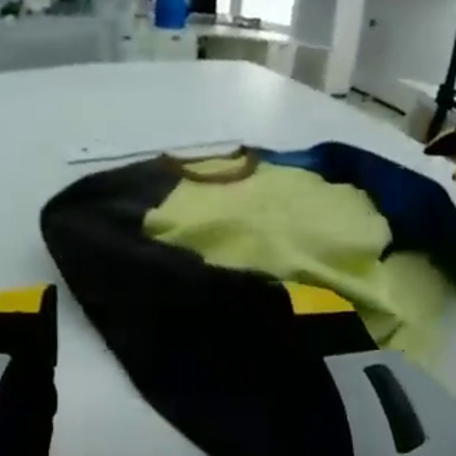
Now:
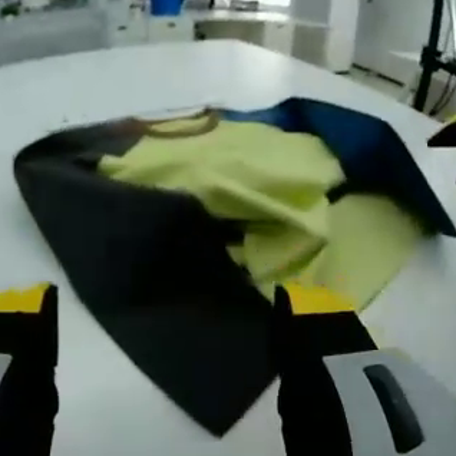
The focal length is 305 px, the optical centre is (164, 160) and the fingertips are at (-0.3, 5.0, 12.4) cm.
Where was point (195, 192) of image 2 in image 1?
[254, 260]
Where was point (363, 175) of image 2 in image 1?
[409, 234]
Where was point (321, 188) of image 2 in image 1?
[376, 252]
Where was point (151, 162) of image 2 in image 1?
[199, 218]
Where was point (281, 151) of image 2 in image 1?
[332, 207]
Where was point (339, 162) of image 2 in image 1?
[386, 220]
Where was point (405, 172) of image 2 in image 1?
[452, 234]
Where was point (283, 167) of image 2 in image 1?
[337, 227]
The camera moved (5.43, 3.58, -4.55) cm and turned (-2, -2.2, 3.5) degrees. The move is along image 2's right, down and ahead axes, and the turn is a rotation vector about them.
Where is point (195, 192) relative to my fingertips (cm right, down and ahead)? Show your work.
Same point in image 1: (254, 260)
Lens distortion: too large to triangulate
Estimated depth ≈ 21.6 cm
Right of the camera = (x − centre x) × depth ÷ focal length = (195 − 164) × 21.6 ÷ 305 = 2.2 cm
Down from the camera = (y − centre y) × depth ÷ focal length = (192 − 160) × 21.6 ÷ 305 = 2.3 cm
From the fingertips = (right, down, depth) − fingertips = (2.2, 2.3, 21.6) − (-0.3, 5.0, 12.4) = (2.5, -2.7, 9.2) cm
Between the fingers? no
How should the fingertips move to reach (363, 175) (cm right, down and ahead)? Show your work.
Same point in image 1: (409, 234)
Lens distortion: too large to triangulate
Estimated depth ≈ 27.1 cm
Right of the camera ≈ 20.9 cm
Down from the camera ≈ 1.6 cm
From the fingertips = (right, down, depth) − fingertips = (20.9, 1.6, 27.1) − (-0.3, 5.0, 12.4) = (21.2, -3.4, 14.7) cm
Between the fingers? no
